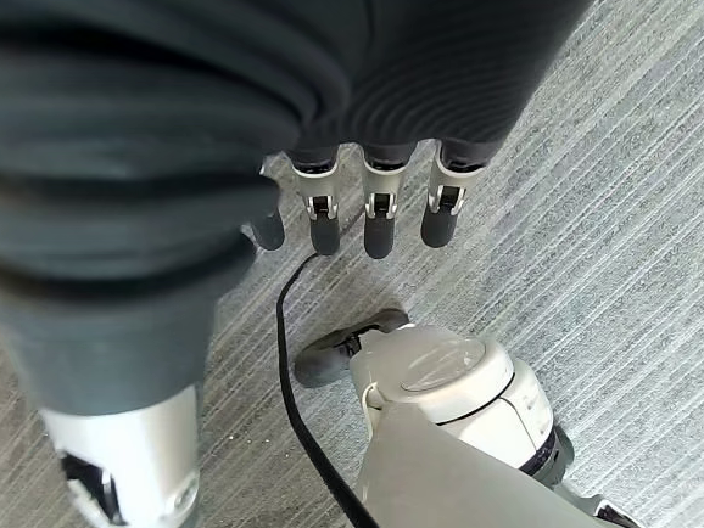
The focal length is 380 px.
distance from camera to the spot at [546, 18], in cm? 6.9
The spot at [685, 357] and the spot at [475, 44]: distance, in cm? 68.5
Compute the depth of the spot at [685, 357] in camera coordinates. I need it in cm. 55.4
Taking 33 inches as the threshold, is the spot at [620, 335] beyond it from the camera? no
